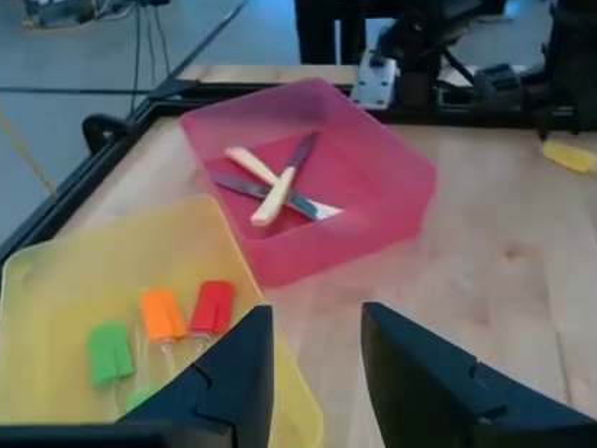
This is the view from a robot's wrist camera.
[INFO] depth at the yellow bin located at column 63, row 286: 0.4 m
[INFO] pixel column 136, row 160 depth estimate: 0.6 m
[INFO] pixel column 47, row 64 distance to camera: 3.6 m
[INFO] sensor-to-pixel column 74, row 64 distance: 3.5 m
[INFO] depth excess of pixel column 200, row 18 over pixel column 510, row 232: 3.5 m
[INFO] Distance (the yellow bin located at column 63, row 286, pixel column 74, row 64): 3.7 m
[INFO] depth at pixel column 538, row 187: 0.5 m
